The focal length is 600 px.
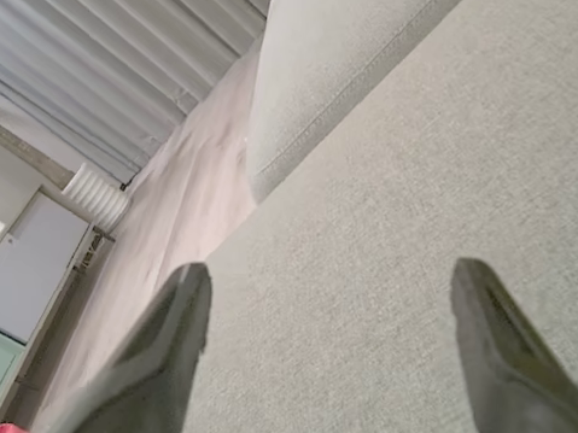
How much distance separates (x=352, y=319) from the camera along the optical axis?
0.270 meters

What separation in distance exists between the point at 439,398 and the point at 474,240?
0.218 ft

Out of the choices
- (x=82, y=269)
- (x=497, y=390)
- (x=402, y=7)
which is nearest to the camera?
(x=497, y=390)

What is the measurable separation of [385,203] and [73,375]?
2309 mm

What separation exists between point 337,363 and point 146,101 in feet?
13.702

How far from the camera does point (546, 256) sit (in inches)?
8.07

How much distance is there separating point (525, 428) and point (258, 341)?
26.5 centimetres

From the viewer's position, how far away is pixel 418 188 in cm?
29.1

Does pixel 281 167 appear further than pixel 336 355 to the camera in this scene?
Yes

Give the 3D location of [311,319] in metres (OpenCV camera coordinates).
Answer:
(0.012, 0.052, 0.298)

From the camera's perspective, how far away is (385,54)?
63.9 centimetres

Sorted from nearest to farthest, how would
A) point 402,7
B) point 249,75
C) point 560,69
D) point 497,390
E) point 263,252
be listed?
point 497,390, point 560,69, point 263,252, point 402,7, point 249,75

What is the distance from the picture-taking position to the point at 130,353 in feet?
0.283

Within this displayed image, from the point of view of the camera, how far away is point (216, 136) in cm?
293.2

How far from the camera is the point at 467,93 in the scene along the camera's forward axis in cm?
31.4

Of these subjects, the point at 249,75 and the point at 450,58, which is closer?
the point at 450,58

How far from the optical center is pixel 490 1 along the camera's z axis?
0.372 metres

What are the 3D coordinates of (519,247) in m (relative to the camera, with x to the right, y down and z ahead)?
(0.086, 0.012, 0.216)

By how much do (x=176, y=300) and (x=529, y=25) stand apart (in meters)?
0.278

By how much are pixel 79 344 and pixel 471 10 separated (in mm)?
2527

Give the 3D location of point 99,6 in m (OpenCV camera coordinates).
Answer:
(-1.205, -1.340, 3.882)

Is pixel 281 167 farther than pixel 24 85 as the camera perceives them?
No

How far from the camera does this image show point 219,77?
13.498 feet
